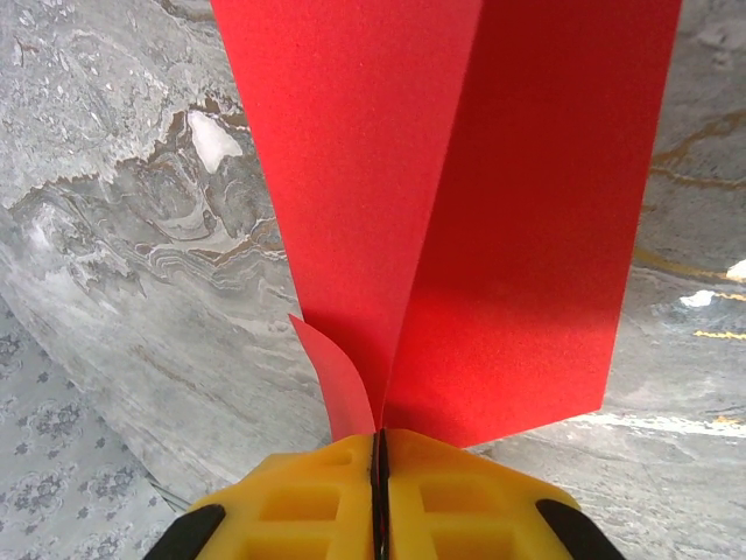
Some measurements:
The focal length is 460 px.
the folded red paper at (466, 210) fingertip range = 0.053 m.
